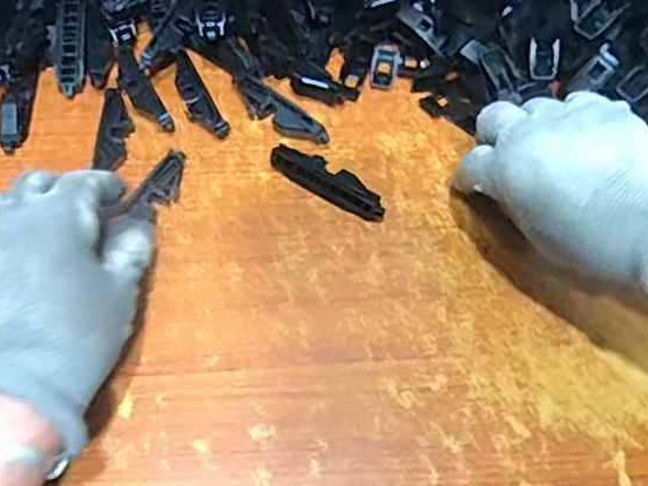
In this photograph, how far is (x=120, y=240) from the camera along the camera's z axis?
0.34 m

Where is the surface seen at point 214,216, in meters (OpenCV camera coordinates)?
(-0.069, -0.017, 0.413)

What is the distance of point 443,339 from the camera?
0.38 metres

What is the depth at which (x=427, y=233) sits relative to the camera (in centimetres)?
41.7

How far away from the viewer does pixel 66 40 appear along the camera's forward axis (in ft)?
1.50

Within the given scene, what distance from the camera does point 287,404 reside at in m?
0.35

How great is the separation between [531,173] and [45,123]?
1.038 feet

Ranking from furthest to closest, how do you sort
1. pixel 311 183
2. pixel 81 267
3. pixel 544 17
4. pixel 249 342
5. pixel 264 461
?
1. pixel 544 17
2. pixel 311 183
3. pixel 249 342
4. pixel 264 461
5. pixel 81 267

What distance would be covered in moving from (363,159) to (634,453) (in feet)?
0.77

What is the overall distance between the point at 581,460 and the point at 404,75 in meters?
0.28

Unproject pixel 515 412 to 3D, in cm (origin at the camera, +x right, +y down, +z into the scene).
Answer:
(10.3, 9.1, 35.9)

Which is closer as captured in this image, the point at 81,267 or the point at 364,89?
the point at 81,267

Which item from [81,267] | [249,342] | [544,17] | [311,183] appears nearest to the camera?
[81,267]

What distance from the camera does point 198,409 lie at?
0.35 metres

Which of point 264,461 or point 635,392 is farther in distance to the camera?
point 635,392

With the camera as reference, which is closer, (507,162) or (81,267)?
(81,267)

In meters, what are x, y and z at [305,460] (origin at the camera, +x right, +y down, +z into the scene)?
(-0.009, 0.112, 0.337)

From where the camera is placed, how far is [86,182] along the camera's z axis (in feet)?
1.10

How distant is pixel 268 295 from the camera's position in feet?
1.27

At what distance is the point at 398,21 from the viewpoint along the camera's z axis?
48.0cm

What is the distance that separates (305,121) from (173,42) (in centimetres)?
11.3

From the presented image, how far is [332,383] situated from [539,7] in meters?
0.30

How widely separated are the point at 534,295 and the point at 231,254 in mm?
183
